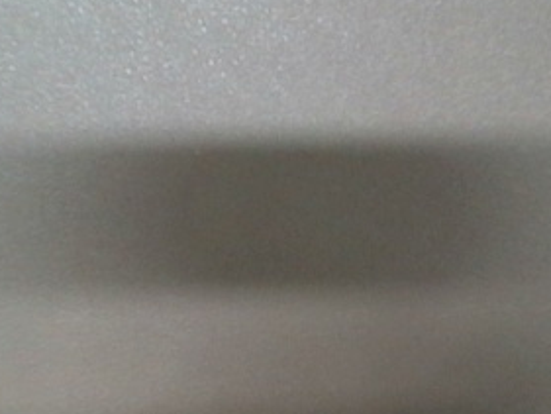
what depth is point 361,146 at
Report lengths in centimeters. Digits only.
14.8
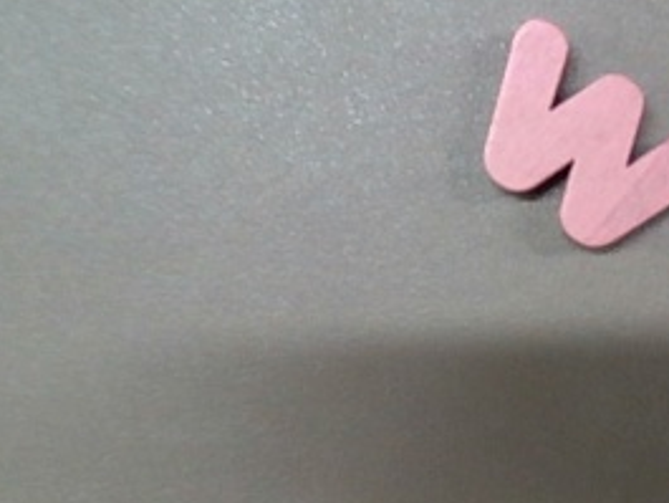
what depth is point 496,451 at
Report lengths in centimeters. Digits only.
15.2
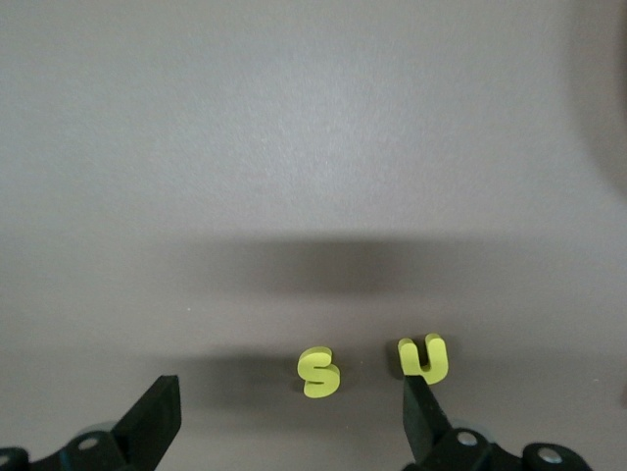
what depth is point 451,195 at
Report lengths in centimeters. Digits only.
19.3
